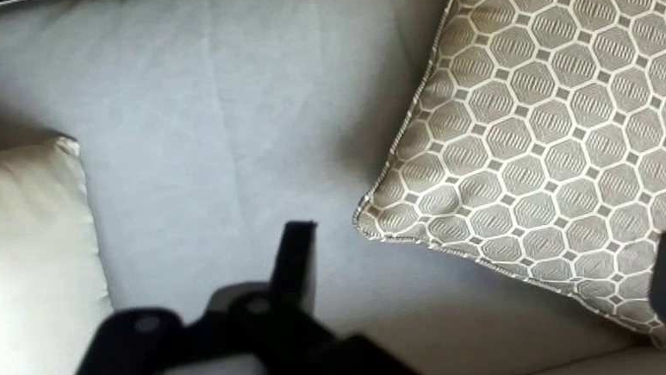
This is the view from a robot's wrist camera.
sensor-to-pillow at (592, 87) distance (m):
0.665
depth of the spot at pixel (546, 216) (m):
0.691
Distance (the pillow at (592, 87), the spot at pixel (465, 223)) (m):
0.198
